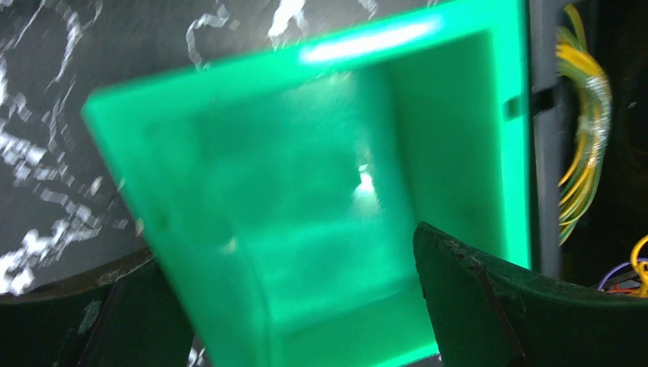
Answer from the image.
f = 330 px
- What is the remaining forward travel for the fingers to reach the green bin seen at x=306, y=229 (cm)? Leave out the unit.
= 1.8
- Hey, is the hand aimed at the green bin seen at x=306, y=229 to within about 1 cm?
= nope
